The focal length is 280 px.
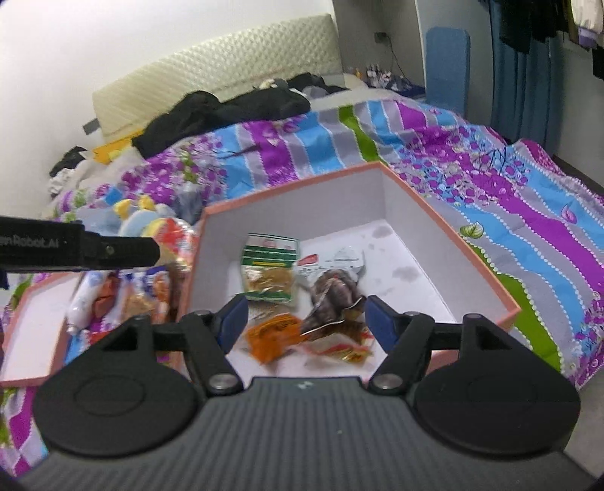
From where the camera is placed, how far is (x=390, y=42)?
5.503ft

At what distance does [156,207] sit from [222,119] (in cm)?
43.3

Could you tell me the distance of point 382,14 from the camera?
1.56 meters

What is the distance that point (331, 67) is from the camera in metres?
1.74

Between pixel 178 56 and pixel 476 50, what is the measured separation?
2118 millimetres

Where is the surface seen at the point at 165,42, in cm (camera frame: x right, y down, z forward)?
(-98.9, -133.7, 143.1)

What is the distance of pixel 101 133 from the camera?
1.64 m

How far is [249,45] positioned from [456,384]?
6.662 feet

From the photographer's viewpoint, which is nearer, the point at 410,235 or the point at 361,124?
the point at 410,235

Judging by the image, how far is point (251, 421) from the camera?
0.04 metres

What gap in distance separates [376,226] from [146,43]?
6.682 ft

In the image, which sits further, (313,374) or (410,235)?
(410,235)

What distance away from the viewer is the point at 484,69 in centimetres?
155.2

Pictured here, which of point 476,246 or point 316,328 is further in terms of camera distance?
point 476,246

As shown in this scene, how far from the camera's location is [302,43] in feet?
5.27

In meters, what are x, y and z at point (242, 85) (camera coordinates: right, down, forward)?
(-0.439, -1.011, 1.692)

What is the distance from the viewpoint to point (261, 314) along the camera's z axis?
372 mm
